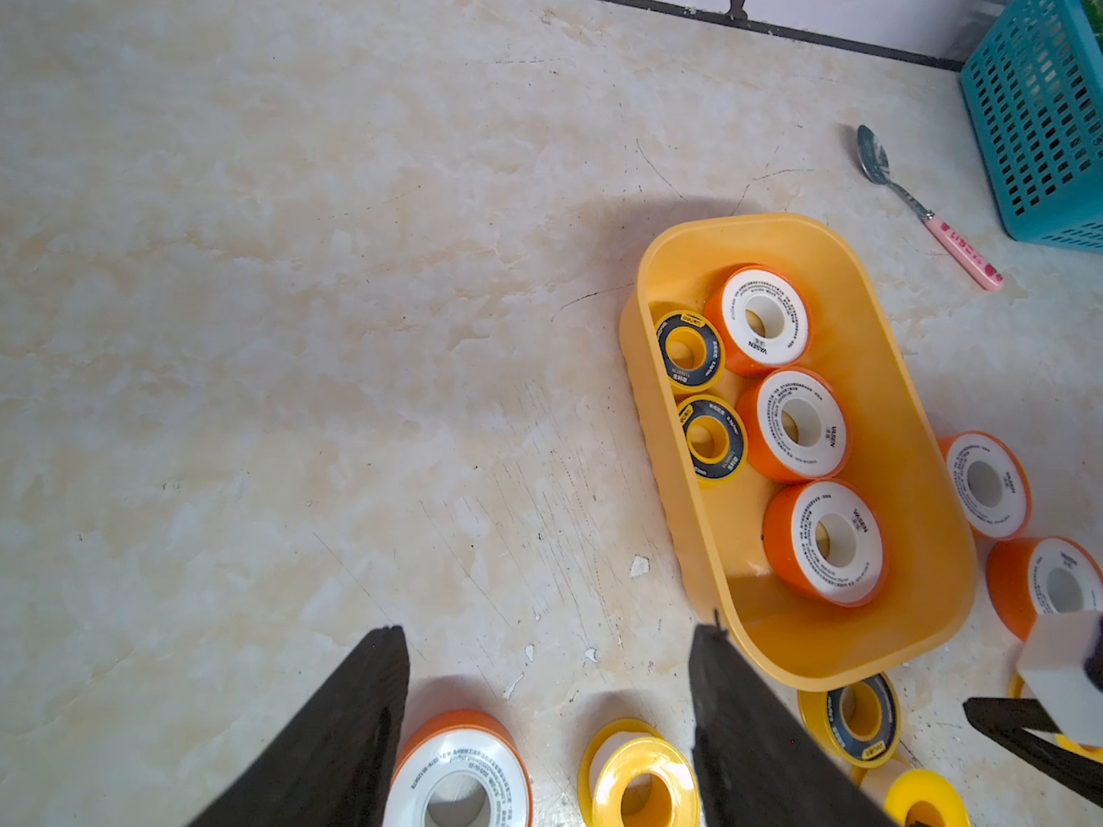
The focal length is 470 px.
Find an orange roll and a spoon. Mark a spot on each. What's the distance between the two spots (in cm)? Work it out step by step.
Orange roll: pixel (758, 300), depth ≈ 33.0 cm
Spoon: pixel (987, 276), depth ≈ 39.6 cm
Difference across the image ≈ 22.7 cm
Depth difference = 39.6 - 33.0 = 6.6 cm
Total distance = √(difference across the image² + depth difference²) = √(22.7² + 6.6²) = 23.6 cm
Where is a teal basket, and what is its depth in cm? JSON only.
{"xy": [1080, 192], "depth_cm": 37.2}
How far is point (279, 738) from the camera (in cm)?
6.6
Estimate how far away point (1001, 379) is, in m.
0.38
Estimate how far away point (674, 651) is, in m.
0.28
